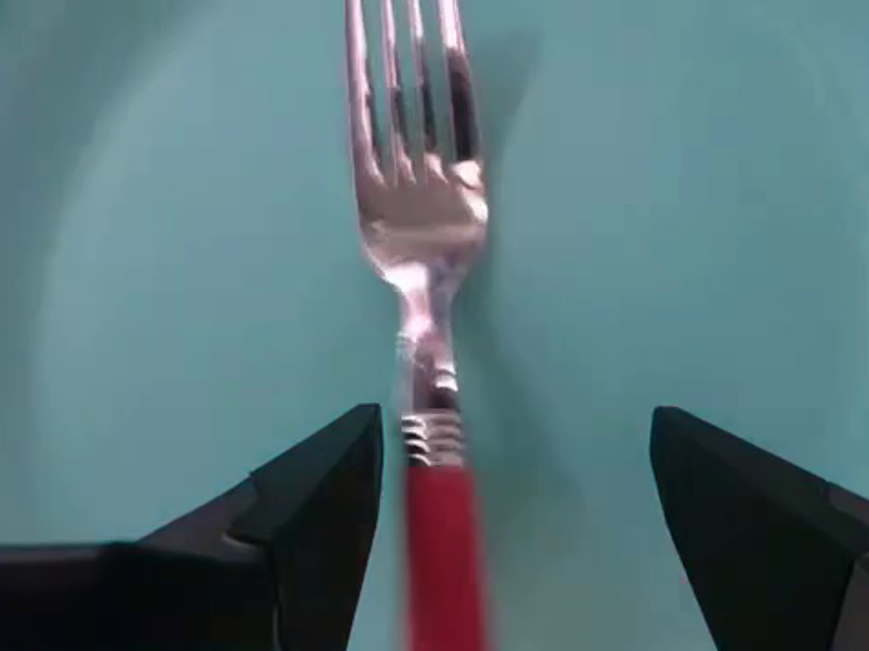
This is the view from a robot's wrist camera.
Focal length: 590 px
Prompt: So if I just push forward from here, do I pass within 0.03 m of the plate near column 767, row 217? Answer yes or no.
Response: no

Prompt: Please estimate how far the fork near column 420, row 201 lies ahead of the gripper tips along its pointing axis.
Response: 0.026 m

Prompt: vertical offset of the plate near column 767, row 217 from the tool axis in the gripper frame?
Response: 0.035 m up

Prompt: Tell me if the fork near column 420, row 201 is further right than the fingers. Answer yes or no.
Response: no

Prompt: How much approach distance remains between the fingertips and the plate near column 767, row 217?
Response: 0.036 m

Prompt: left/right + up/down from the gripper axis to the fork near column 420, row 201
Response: 0.022 m left / 0.039 m up

